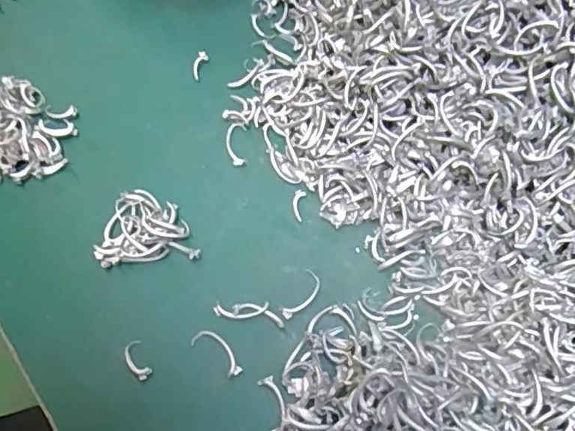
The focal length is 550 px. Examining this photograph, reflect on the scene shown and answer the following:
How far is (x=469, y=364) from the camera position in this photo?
30.0cm

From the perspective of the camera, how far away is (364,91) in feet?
1.142

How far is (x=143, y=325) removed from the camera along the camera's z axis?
313 mm

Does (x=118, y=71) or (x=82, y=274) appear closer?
(x=82, y=274)

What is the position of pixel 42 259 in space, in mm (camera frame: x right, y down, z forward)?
(-145, 26, 324)

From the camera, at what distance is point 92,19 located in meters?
0.396

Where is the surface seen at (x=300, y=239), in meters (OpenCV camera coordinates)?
(0.008, 0.015, 0.337)

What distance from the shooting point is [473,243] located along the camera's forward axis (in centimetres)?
33.0

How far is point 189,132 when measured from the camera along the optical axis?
1.186 feet

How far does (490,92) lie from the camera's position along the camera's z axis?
324mm

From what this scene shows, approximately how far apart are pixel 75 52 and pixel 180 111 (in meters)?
0.089

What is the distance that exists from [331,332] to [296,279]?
0.120 ft

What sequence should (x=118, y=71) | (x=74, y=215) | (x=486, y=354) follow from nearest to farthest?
(x=486, y=354) → (x=74, y=215) → (x=118, y=71)

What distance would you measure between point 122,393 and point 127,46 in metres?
0.234

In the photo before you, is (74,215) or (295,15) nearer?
(74,215)

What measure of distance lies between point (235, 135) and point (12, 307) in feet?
0.553

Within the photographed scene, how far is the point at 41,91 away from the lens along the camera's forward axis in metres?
0.365

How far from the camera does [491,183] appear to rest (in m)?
0.329

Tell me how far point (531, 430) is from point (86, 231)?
0.883ft

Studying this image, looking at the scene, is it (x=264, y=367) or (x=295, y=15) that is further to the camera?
(x=295, y=15)

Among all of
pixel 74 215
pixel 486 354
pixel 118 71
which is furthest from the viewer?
pixel 118 71

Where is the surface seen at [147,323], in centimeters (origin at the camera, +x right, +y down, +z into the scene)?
(-8.0, 6.2, 31.3)

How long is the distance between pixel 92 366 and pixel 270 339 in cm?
9.8
